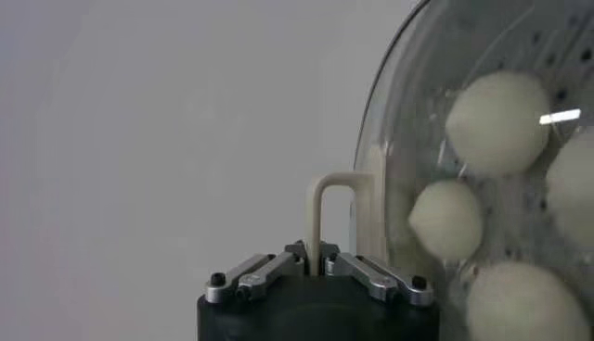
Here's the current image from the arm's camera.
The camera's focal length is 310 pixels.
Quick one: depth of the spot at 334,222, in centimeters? 54.7 cm
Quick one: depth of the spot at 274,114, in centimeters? 53.8 cm
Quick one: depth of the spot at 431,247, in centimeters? 27.9 cm
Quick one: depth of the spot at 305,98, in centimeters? 53.5 cm
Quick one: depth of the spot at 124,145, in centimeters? 53.1 cm
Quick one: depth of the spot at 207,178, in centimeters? 53.9 cm
